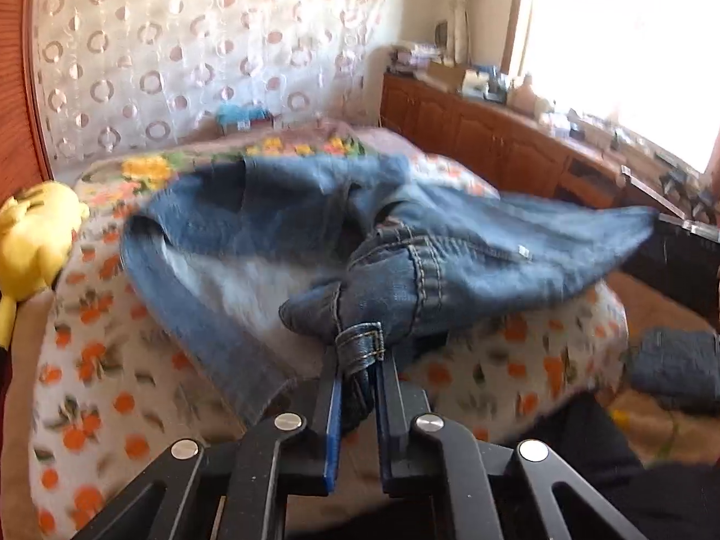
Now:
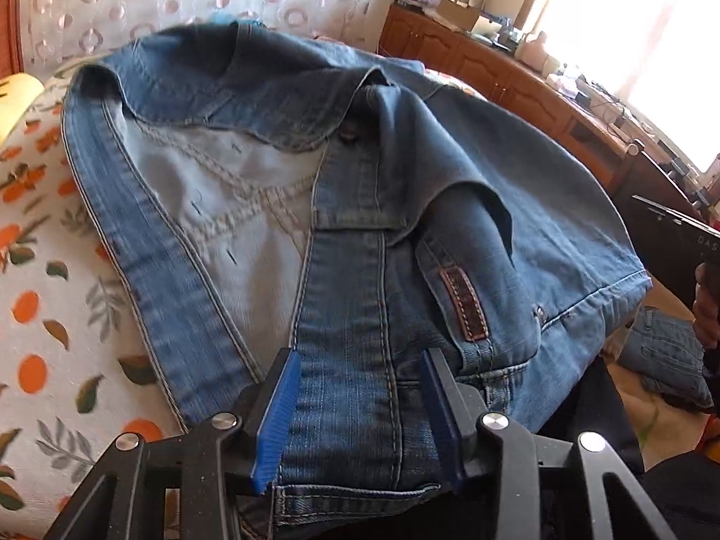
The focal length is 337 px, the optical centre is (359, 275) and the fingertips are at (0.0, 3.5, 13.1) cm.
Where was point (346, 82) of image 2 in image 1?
[333, 205]
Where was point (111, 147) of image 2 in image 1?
[165, 276]
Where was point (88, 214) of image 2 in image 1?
[160, 333]
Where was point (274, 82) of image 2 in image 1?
[281, 212]
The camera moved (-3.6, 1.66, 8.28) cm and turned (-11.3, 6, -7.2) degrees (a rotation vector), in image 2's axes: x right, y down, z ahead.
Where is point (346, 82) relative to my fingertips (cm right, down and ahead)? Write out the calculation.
In image 1: (333, 205)
Lens distortion: too large to triangulate
Depth by eye ≈ 25.4 cm
Right of the camera ≈ -1.1 cm
Down from the camera ≈ -16.5 cm
From the fingertips = (right, down, depth) - fingertips = (-1.1, -16.5, 25.4) - (0.0, 3.5, 13.1) = (-1.1, -20.0, 12.3) cm
Between the fingers? no
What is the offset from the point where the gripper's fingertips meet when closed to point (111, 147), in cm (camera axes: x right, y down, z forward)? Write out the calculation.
In image 1: (165, 276)
Lens distortion: too large to triangulate
Depth by eye ≈ 17.2 cm
Right of the camera ≈ -17.1 cm
Down from the camera ≈ -8.8 cm
From the fingertips = (right, down, depth) - fingertips = (-17.1, -8.8, 17.2) - (0.0, 3.5, 13.1) = (-17.1, -12.3, 4.1) cm
Between the fingers? no
